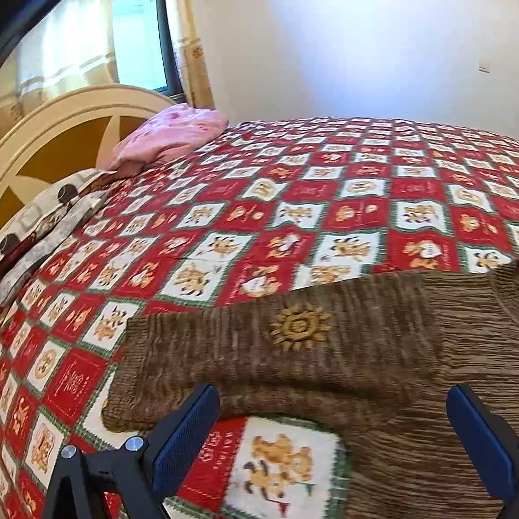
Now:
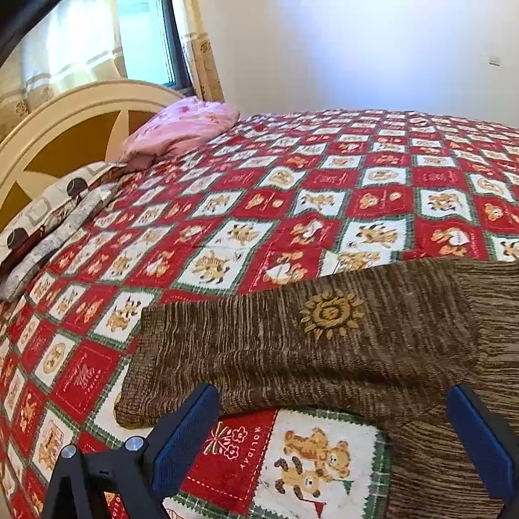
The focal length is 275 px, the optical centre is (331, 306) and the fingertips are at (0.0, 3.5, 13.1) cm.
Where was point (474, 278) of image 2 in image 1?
[442, 290]
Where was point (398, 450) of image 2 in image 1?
[356, 457]
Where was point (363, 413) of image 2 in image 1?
[324, 421]
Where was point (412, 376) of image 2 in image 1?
[372, 387]
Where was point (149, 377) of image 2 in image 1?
[133, 384]
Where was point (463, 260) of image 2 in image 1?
[432, 273]
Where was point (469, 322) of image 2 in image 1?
[431, 335]
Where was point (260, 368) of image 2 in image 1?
[232, 377]
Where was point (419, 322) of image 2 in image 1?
[383, 335]
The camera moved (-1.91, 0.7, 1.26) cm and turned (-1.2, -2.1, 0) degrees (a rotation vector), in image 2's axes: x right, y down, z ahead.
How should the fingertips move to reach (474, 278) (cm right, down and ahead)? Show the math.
In image 1: (442, 290)
Lens distortion: too large to triangulate
Depth by eye ≈ 24.2 cm
Right of the camera ≈ 13.9 cm
Down from the camera ≈ -2.8 cm
Offset = (right, down, depth) - fingertips = (13.9, -2.8, 24.2) - (0.0, 3.5, 13.1) = (13.9, -6.3, 11.1) cm
Between the fingers? no
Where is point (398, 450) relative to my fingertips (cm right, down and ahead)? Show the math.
In image 1: (356, 457)
Lens distortion: too large to triangulate
Depth by eye ≈ 15.1 cm
Right of the camera ≈ 4.2 cm
Down from the camera ≈ 9.0 cm
Offset = (right, down, depth) - fingertips = (4.2, 9.0, 15.1) - (0.0, 3.5, 13.1) = (4.2, 5.5, 2.0) cm
Between the fingers? no
